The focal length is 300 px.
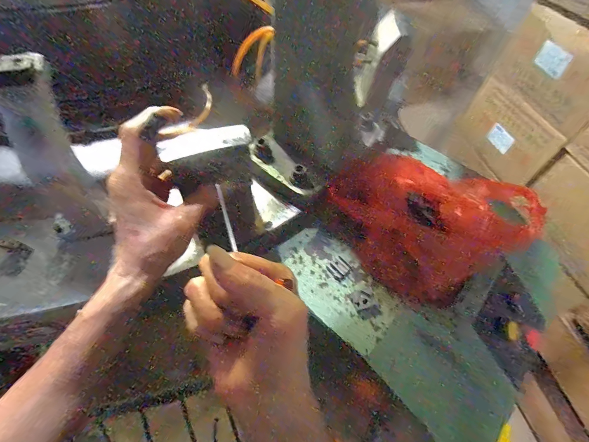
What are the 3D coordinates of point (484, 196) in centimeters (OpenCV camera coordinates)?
(26.3, -3.4, 41.5)

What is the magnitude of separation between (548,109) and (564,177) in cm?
26.6

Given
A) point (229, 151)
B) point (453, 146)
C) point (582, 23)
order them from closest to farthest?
point (229, 151) < point (582, 23) < point (453, 146)

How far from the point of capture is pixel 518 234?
391 millimetres

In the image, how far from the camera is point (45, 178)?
348mm

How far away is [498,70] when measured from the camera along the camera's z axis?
127.2 cm

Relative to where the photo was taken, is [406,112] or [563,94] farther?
[406,112]

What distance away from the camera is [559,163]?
1.090m

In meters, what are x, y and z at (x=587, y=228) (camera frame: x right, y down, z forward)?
(1.021, 0.025, 1.045)

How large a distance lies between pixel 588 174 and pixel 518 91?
1.396 feet

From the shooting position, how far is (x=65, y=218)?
347mm

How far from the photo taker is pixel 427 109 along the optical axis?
227.3 cm

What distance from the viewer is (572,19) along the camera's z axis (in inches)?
39.30

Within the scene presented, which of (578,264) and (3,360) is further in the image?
(578,264)

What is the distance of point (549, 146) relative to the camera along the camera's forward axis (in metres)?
1.127

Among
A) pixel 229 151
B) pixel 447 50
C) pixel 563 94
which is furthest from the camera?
pixel 447 50

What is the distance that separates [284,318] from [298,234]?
0.696 ft

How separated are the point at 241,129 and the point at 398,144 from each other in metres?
0.314

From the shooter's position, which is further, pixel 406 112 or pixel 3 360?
pixel 406 112

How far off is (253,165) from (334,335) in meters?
0.226

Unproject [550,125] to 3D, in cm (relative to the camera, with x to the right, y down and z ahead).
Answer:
(95.8, -35.8, 112.3)

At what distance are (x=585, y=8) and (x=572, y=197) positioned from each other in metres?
0.611

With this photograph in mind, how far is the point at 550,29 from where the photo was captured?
3.490 ft
